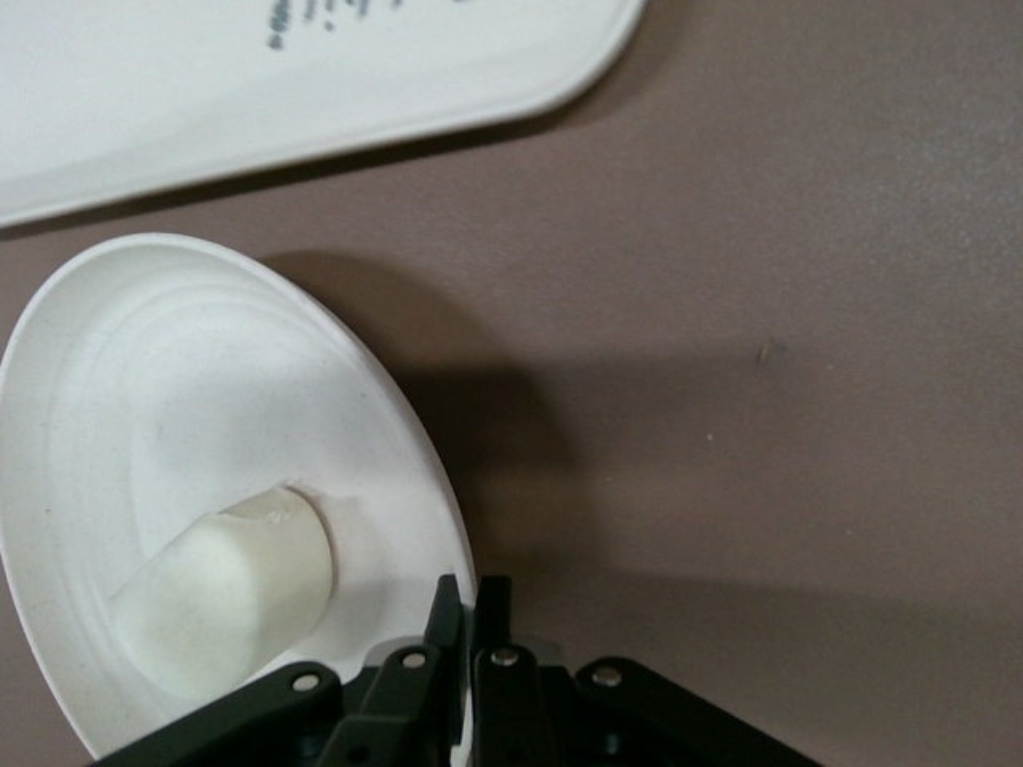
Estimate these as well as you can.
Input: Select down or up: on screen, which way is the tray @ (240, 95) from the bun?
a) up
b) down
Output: a) up
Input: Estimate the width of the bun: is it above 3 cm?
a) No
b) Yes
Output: b) Yes
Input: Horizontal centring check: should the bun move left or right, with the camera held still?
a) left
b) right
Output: b) right
